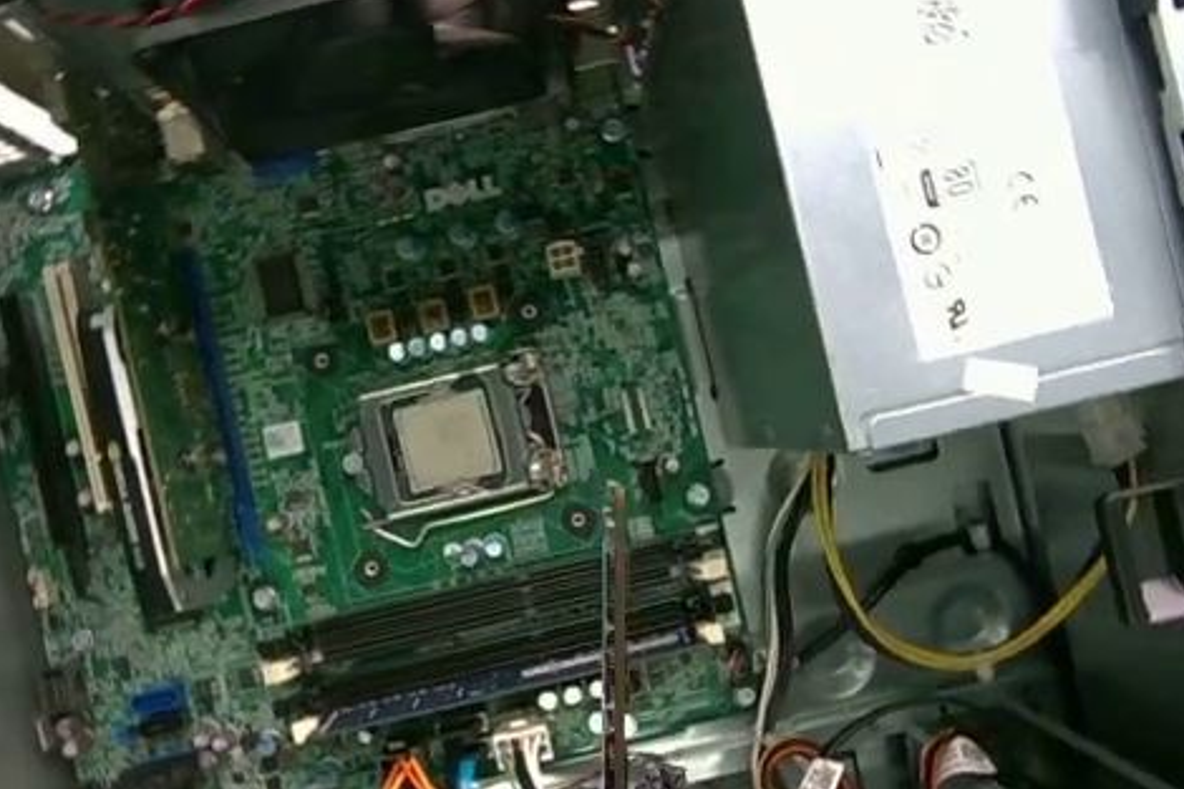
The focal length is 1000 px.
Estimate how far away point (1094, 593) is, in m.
0.313
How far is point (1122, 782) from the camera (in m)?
0.274
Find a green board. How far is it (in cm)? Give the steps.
Location: (472, 250)
Opposite edges: (13, 501), (682, 342)
Span in the image = √((682 - 13)² + (501 - 342)²) = 688 px
Actual span ≈ 24.2 cm
Depth = focal length × actual span / span in the image = 1000 × 24.2 / 688 = 35.2 cm
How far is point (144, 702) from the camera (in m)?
0.343
